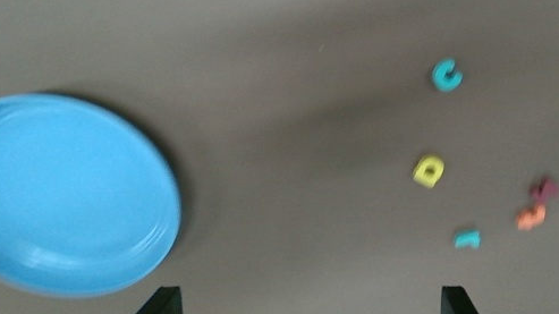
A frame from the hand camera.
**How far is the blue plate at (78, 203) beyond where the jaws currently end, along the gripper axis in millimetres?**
233 mm

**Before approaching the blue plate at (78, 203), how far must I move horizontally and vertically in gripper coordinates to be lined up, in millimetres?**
Left by 229 mm; down by 26 mm

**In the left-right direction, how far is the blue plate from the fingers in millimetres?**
Left by 229 mm

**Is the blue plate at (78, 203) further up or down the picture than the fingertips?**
Up

